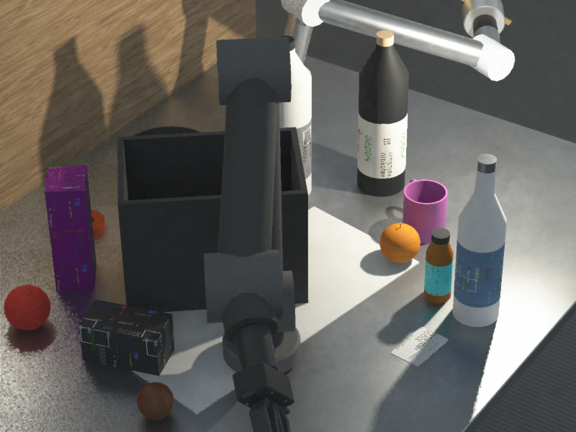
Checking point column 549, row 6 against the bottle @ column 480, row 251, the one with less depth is the bottle @ column 480, row 251.
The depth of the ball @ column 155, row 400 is 2.4 m.
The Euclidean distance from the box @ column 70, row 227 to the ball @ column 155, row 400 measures 0.4 m.
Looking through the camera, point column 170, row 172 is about 2.7 m away.
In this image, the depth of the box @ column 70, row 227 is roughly 2.6 m.
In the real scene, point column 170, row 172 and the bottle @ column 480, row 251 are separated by 0.6 m, point to point.
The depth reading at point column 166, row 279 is 2.6 m.
